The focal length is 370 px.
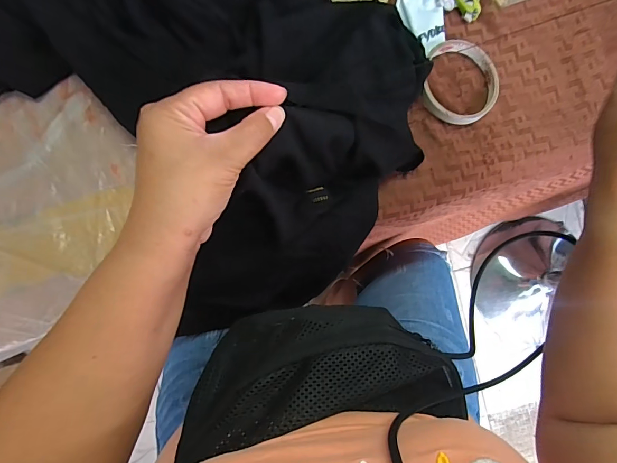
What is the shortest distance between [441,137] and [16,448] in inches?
16.24

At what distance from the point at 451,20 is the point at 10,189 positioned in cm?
47.1

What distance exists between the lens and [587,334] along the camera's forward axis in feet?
0.831

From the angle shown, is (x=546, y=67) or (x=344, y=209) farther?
(x=546, y=67)

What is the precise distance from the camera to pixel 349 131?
1.044 ft

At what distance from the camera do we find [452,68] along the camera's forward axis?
39.9cm

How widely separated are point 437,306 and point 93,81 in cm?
47.4

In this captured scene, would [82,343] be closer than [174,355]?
Yes

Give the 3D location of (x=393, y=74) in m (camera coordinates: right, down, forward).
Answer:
(0.084, -0.149, 0.370)

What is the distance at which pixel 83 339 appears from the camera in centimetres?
22.4

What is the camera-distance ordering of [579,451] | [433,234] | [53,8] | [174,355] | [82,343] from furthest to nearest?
[433,234] → [174,355] → [53,8] → [579,451] → [82,343]

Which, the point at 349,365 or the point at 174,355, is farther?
the point at 174,355

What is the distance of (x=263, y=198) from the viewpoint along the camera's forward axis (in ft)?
0.963

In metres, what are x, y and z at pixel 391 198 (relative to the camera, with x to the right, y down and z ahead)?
(0.085, -0.031, 0.375)

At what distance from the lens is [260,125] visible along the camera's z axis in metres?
0.247

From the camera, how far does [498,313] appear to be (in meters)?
1.037

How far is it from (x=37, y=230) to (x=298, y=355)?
276mm

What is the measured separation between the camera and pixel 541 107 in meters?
0.401

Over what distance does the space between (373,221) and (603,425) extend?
9.85 inches

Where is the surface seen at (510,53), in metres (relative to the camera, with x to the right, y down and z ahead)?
(0.220, -0.190, 0.406)

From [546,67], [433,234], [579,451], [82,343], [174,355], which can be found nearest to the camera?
[82,343]

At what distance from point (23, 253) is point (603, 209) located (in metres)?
0.481

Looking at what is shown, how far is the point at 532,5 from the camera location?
41.6 centimetres
